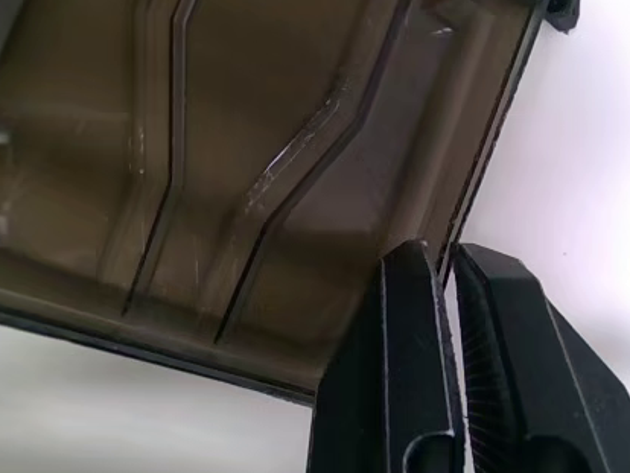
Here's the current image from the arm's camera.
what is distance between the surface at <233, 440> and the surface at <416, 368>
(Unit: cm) Estimated: 4.6 cm.
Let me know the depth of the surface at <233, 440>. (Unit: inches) Roughly 3.9 in.
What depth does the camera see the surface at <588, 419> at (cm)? Maybe 6.0 cm.
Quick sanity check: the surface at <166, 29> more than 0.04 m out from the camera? Yes.
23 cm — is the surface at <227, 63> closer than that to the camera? Yes.
